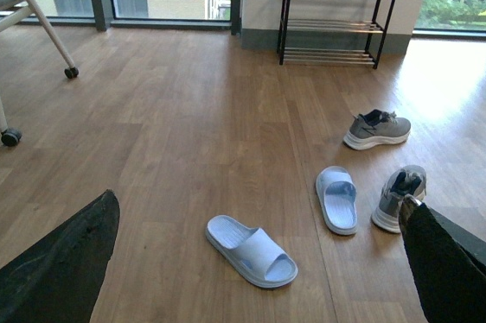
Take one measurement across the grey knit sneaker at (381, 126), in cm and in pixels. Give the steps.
Real size: about 20.6 cm
Edges: (346, 133), (409, 122)
Size in pixels = sqrt((409 - 346)^2 + (133 - 122)^2) = 64 px
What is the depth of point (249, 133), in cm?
108.3
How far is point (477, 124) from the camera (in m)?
1.134
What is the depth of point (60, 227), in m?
0.081
